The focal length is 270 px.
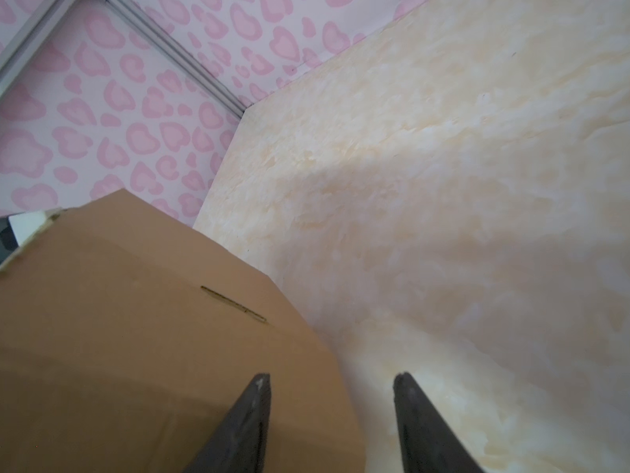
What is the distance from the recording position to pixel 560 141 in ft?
0.650

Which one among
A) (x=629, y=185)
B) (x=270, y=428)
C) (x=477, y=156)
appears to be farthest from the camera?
(x=477, y=156)

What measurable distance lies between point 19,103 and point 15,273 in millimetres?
721

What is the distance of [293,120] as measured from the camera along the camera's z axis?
54.0 cm

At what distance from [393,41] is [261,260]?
381mm

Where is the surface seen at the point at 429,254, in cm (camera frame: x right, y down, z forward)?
(10.5, 1.5, 23.7)

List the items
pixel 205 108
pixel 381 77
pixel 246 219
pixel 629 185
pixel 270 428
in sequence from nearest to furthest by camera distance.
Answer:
pixel 270 428 → pixel 629 185 → pixel 381 77 → pixel 246 219 → pixel 205 108

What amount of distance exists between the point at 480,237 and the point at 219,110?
2.685 feet

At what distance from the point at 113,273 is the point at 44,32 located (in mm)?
731

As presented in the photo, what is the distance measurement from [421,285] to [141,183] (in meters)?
0.725

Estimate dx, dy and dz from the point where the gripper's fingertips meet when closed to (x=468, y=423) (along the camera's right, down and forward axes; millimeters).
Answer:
(99, 67, 78)

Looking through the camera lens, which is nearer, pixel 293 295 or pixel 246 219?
pixel 293 295

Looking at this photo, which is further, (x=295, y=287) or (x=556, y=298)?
(x=295, y=287)

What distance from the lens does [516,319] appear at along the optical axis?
0.575ft

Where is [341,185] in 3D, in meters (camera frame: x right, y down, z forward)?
(0.037, -0.065, 0.358)

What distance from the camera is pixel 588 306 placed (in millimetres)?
153

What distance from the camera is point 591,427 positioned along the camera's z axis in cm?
13.5

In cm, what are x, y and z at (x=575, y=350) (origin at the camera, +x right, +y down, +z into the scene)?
(15.7, 6.4, 15.0)

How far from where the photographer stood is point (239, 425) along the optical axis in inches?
2.76

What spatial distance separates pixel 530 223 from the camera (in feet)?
0.626

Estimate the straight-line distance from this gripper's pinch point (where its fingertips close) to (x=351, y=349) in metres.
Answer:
0.171

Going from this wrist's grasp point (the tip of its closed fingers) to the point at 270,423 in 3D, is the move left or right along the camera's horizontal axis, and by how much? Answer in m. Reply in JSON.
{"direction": "left", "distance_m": 0.022}

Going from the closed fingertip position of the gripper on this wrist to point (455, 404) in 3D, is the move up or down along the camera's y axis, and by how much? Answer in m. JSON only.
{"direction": "down", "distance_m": 0.060}

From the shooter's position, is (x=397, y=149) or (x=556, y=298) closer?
(x=556, y=298)

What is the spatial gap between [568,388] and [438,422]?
0.478ft

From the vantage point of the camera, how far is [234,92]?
794 mm

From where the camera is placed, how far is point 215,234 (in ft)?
1.894
